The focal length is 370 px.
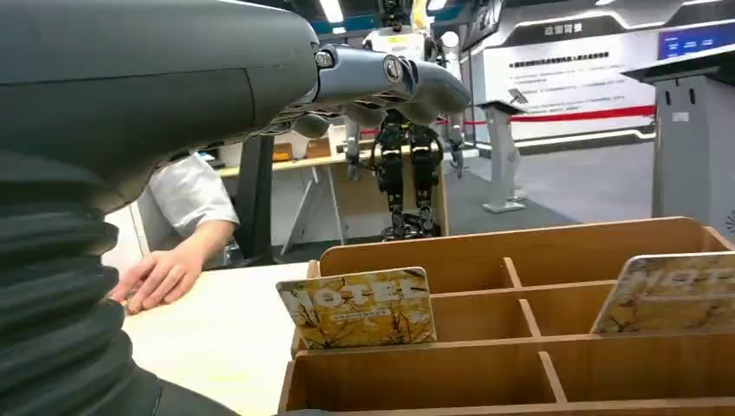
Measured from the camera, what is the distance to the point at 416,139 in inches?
88.67

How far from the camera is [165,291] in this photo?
0.50 meters

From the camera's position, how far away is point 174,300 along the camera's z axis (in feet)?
1.68

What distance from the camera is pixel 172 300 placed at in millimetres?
507

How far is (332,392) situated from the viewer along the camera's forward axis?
6.07 inches

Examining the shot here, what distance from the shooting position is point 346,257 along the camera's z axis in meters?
0.19

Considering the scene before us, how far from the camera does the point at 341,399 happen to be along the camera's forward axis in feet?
0.51

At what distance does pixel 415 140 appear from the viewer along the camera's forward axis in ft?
7.39
